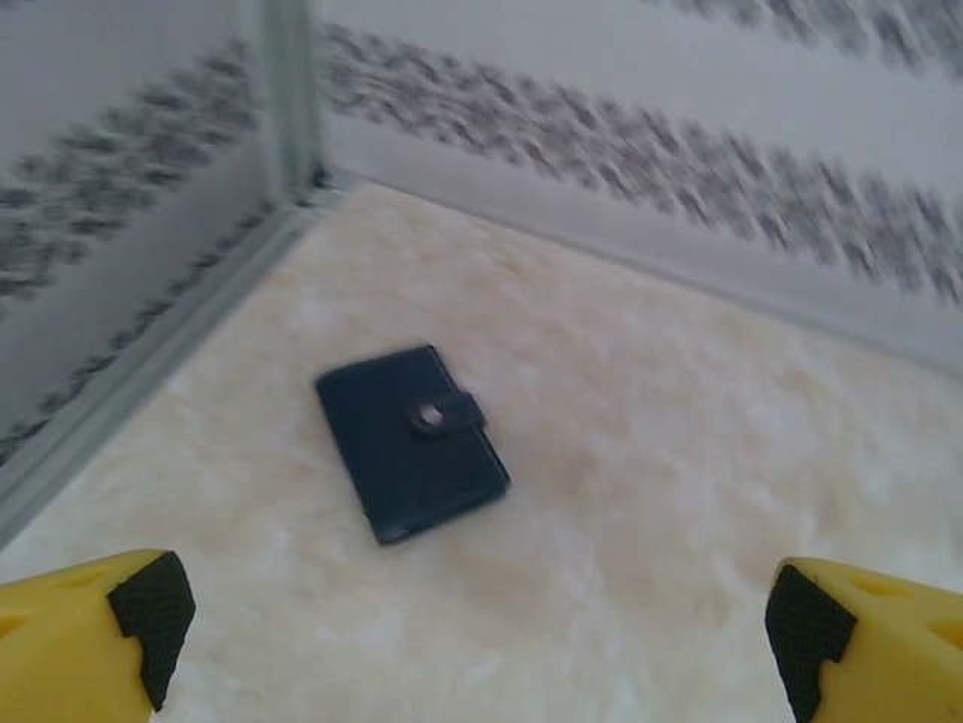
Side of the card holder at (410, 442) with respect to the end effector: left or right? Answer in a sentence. For alignment with the card holder at (410, 442), the direction of travel is left.
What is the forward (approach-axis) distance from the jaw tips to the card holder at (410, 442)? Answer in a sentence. Depth-wise, along the approach, the card holder at (410, 442) lies in front of the fingers by 19.8 cm.
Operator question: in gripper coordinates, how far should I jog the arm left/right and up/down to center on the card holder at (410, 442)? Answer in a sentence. Move the gripper 3.5 cm to the left and 10.4 cm down.
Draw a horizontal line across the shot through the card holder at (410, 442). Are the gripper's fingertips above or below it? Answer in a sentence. In the shot, the gripper's fingertips are below the card holder at (410, 442).
